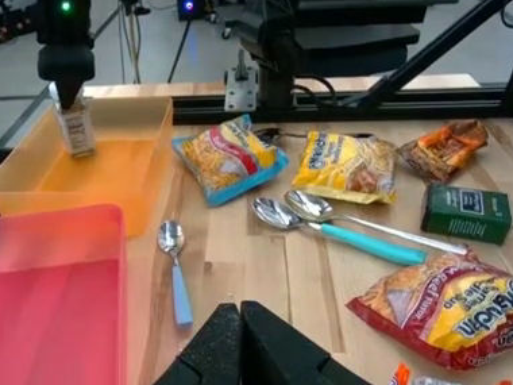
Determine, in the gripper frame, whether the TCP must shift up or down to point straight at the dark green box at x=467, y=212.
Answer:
down
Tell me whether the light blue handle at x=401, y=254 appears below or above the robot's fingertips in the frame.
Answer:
above
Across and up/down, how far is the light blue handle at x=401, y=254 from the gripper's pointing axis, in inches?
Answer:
right: 7.7 inches; down: 4.2 inches
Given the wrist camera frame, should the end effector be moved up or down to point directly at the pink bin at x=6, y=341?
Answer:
down
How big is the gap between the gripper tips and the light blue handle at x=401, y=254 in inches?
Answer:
around 15.1 inches
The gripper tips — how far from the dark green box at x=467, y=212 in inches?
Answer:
around 17.5 inches
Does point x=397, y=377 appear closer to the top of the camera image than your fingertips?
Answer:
no
